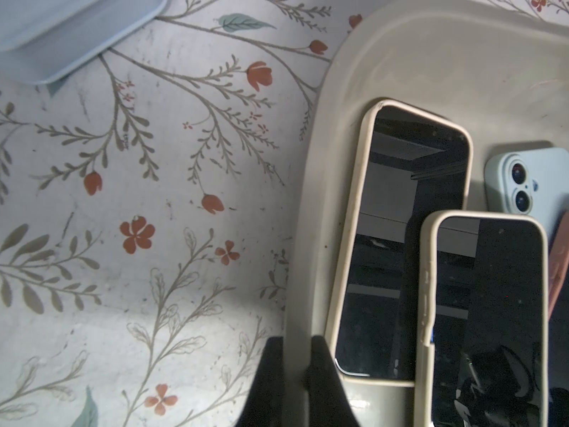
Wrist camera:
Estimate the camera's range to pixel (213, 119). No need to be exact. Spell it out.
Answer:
thirteen centimetres
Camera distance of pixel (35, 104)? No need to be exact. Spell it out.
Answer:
twelve centimetres
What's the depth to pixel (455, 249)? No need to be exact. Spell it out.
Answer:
thirteen centimetres
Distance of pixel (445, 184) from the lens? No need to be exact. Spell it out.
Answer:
thirteen centimetres
